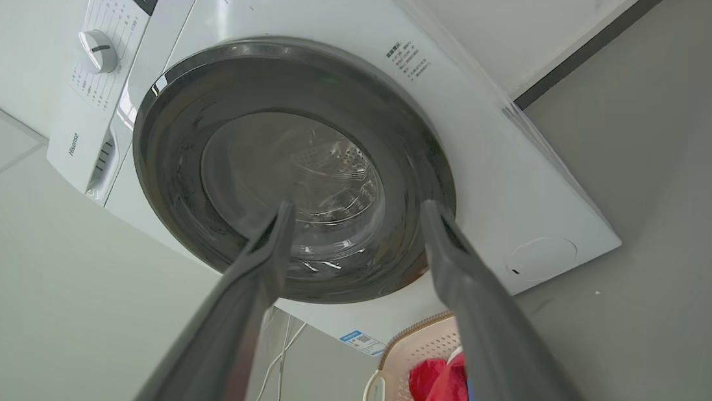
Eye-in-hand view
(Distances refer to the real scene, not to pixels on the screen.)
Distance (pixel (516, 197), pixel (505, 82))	62.0 cm
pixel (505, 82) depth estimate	95.2 cm
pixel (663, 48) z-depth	70.8 cm
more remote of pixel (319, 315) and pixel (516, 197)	pixel (319, 315)
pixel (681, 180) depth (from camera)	53.7 cm
